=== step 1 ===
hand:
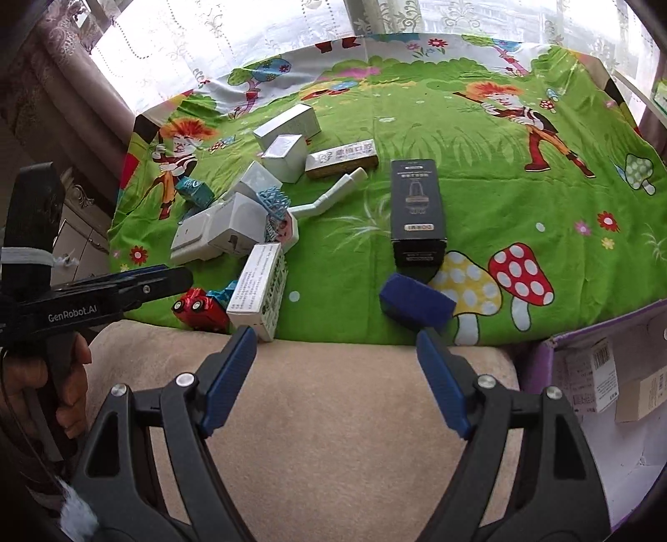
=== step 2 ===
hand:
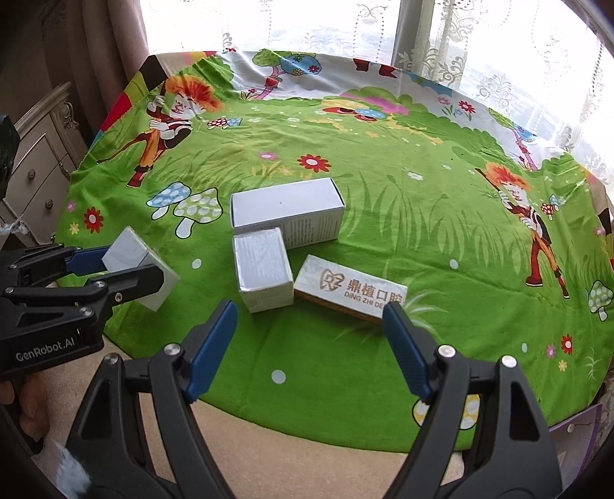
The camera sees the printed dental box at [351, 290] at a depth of 16.0cm.
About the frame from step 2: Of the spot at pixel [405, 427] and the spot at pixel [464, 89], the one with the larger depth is the spot at pixel [464, 89].
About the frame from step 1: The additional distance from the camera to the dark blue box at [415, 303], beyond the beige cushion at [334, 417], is 4.7cm.
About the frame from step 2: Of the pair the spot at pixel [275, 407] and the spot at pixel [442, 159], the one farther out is the spot at pixel [442, 159].
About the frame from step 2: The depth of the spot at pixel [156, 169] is 26.4cm.
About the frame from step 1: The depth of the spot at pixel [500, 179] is 21.4cm.
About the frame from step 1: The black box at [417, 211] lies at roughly 17.3cm from the camera.
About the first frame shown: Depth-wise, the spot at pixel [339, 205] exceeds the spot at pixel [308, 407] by 13.4cm.
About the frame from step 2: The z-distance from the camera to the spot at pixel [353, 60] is 42.5cm.
